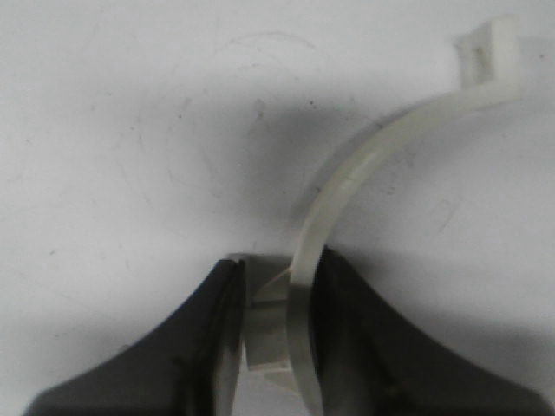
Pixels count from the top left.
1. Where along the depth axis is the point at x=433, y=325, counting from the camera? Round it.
0.12 m
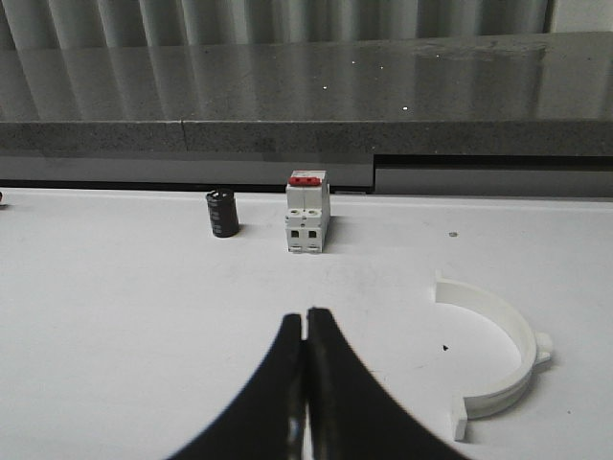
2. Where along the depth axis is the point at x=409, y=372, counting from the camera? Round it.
0.33 m
